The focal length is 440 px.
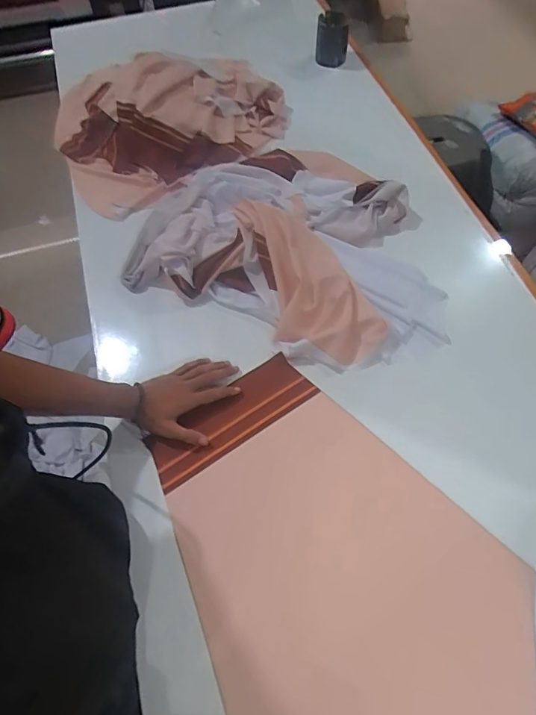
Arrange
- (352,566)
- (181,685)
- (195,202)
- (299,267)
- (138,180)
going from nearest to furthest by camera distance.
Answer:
1. (181,685)
2. (352,566)
3. (299,267)
4. (195,202)
5. (138,180)

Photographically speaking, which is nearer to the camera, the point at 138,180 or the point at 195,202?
the point at 195,202

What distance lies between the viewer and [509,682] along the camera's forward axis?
0.539 metres

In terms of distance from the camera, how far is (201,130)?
94.6 cm

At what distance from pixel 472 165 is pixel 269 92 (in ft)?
2.685

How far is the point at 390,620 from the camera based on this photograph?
580 mm

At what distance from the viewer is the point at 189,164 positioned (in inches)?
37.58

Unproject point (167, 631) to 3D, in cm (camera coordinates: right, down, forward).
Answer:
(-12.9, 35.3, 56.3)

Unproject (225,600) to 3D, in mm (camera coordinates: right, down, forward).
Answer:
(-57, 326, 588)

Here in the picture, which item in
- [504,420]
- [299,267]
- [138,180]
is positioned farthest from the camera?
[138,180]

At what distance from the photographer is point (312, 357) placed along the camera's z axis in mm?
730

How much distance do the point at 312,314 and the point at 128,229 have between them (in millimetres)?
432

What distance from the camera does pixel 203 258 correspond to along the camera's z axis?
802 mm

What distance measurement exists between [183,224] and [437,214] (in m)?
0.501

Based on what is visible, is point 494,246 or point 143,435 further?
point 494,246

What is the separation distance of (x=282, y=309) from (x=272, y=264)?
3.32 inches

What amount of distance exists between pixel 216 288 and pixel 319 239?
208 millimetres

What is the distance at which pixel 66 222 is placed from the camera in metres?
2.018

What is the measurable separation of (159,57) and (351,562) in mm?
1145

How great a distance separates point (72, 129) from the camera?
103.5 cm

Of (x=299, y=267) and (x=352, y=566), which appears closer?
(x=352, y=566)

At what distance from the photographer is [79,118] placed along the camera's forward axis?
1015mm

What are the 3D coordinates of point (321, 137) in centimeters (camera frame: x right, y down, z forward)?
(14.6, -59.9, 119.5)
